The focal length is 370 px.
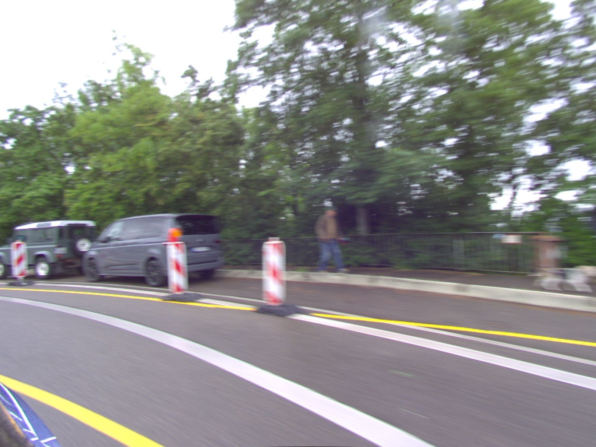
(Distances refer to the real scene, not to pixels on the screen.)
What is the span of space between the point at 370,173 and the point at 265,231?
5.27 meters

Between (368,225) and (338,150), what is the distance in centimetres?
345

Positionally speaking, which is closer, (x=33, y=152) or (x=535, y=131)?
(x=535, y=131)

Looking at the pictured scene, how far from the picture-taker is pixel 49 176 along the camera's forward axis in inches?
812

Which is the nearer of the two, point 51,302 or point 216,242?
point 51,302

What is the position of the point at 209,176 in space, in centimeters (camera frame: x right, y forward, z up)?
(-336, 1427, 173)

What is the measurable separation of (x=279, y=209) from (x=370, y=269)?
5738 mm

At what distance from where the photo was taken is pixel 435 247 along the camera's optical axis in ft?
32.6

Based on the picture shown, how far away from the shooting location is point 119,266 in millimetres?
10762

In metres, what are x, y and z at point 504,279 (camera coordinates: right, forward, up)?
(4.87, 8.57, -1.30)

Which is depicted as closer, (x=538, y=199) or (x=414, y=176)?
(x=414, y=176)

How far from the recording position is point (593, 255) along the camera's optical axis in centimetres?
823

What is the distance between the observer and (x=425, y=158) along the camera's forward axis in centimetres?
759

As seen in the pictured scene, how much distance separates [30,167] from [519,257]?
23.0m

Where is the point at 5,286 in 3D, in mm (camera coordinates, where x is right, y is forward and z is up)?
(-9482, 12497, -1978)

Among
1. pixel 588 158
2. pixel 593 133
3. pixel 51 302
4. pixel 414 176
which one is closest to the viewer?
pixel 414 176

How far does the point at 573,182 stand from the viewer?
8433 millimetres

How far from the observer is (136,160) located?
48.5 feet

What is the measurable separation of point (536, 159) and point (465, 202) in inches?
108

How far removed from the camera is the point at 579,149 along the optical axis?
10149mm

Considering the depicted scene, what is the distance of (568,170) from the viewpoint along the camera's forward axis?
1015 centimetres

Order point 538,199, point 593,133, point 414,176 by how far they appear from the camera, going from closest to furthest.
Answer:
1. point 414,176
2. point 593,133
3. point 538,199

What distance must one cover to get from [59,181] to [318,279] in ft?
55.4
